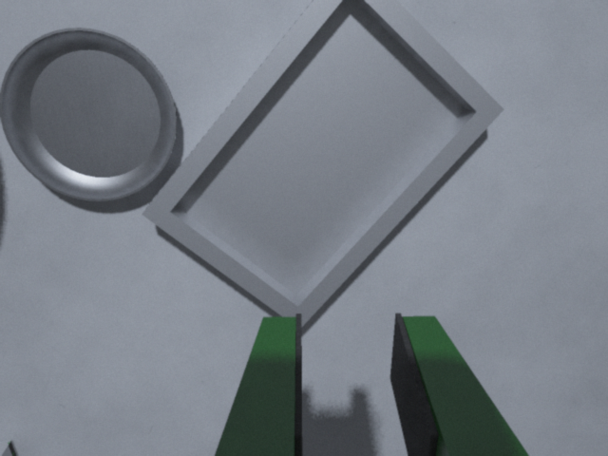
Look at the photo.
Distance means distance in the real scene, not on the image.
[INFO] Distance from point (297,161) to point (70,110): 10 cm
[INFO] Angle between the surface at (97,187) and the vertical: 49 deg
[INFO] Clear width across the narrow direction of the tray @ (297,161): 7 cm
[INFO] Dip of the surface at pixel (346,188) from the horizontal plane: 0 deg
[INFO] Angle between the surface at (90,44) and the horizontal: 33 deg
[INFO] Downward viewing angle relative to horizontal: 71 deg
